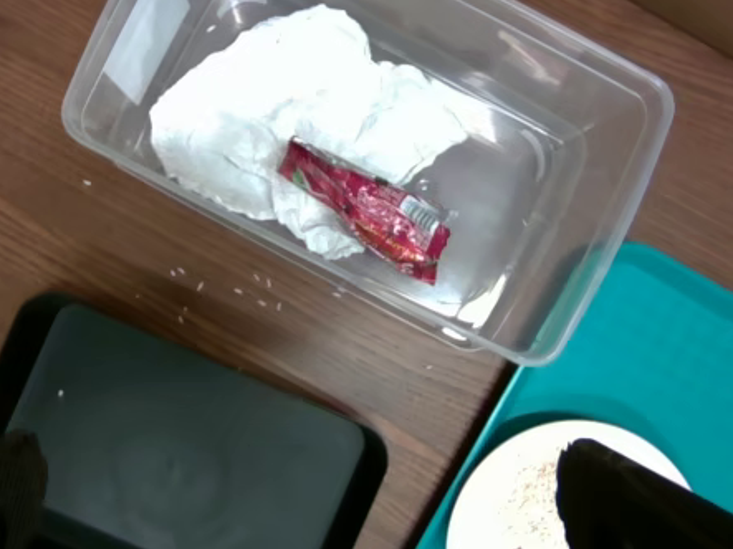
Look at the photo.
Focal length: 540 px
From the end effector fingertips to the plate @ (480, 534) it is 14.2 in.
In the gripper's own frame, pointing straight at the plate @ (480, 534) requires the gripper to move down.
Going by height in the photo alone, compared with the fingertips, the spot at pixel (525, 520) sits lower.
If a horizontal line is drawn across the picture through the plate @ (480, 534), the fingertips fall above it.
